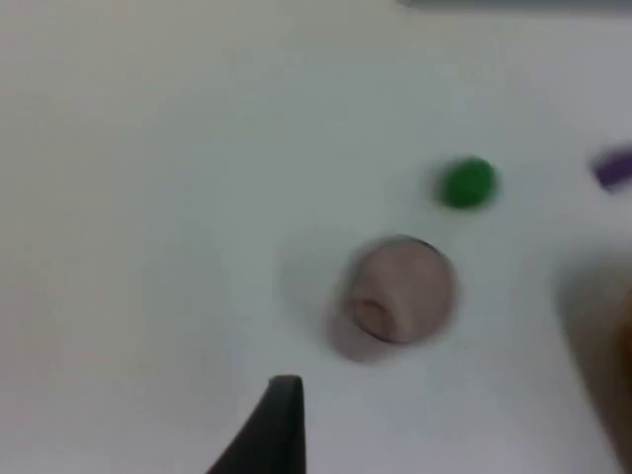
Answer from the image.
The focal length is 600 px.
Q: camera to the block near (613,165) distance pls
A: 21.1 inches
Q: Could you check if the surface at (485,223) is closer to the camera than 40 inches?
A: Yes
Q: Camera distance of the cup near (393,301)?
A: 14.1 inches
